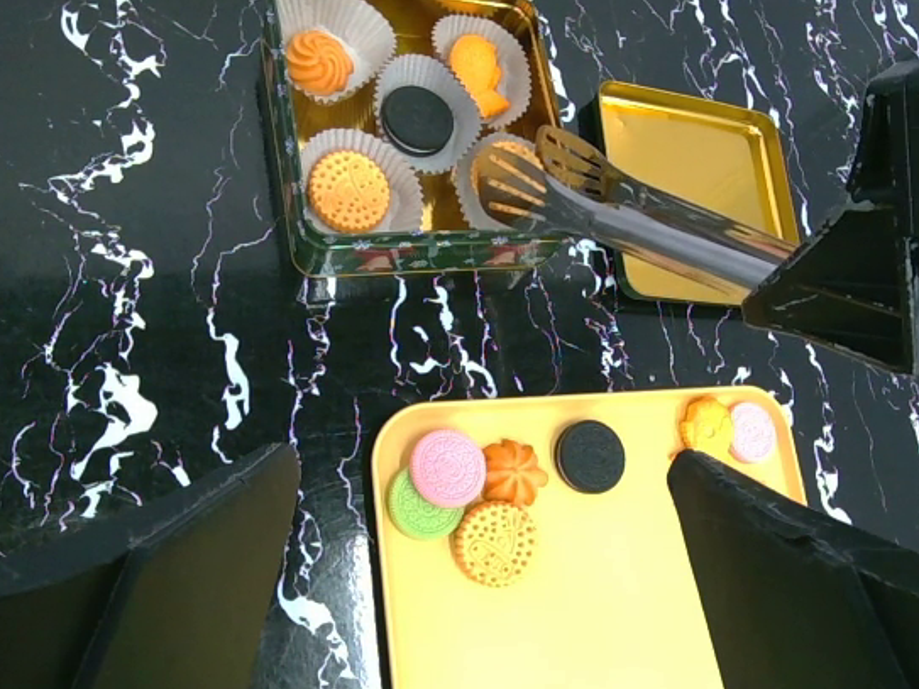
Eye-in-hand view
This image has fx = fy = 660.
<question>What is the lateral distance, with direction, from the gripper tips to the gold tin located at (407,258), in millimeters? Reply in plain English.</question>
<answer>Measured sideways from the fingers, the position of the gold tin located at (407,258) is 50 millimeters to the left.</answer>
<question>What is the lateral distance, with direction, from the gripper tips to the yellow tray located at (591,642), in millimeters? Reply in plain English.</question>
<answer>Measured sideways from the fingers, the position of the yellow tray located at (591,642) is 60 millimeters to the right.</answer>
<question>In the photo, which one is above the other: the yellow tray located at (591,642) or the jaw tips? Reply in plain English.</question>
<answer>In the photo, the jaw tips are above the yellow tray located at (591,642).</answer>
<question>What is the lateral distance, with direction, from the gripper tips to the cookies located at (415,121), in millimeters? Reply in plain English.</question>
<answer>Measured sideways from the fingers, the position of the cookies located at (415,121) is 49 millimeters to the left.</answer>
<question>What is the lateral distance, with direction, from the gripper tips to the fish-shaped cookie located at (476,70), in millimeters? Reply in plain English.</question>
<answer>Measured sideways from the fingers, the position of the fish-shaped cookie located at (476,70) is 12 millimeters to the left.</answer>
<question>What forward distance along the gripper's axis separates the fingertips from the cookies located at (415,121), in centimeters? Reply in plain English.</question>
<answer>The along-axis distance from the fingertips to the cookies located at (415,121) works out to 31.1 centimeters.</answer>
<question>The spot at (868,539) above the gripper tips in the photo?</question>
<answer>No.</answer>
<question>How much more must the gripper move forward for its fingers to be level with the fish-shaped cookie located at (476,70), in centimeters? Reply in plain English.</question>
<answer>Measured along the approach axis, the fingertips are short of the fish-shaped cookie located at (476,70) by 36.0 centimeters.</answer>
